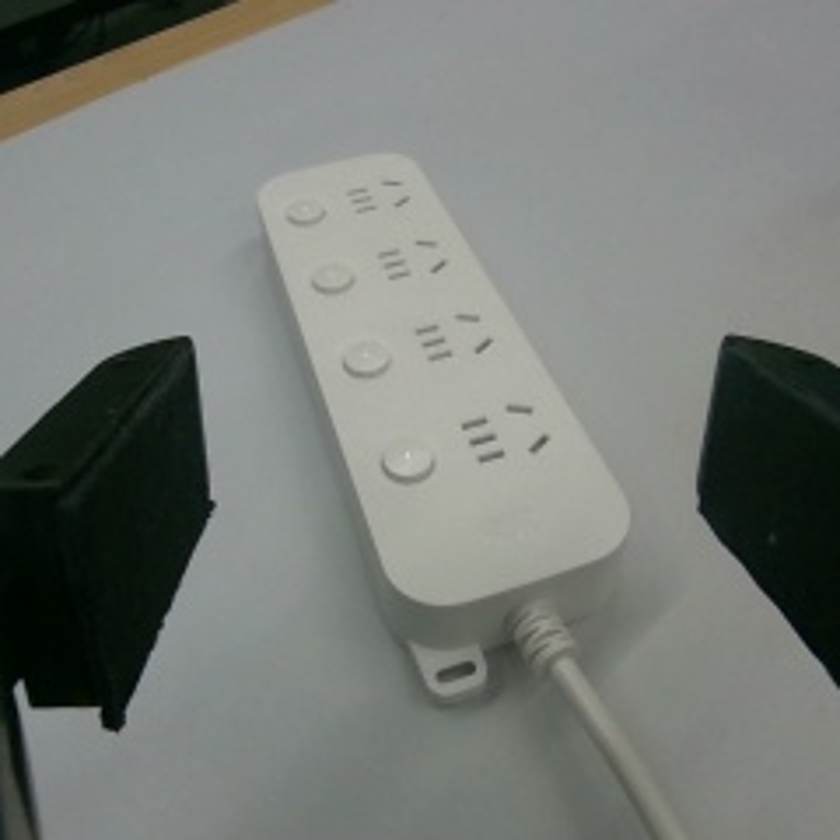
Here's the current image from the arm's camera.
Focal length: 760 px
- the power strip at column 491, row 505 - width: 66 millimeters
- depth at the round button at column 411, row 456: 213 millimeters
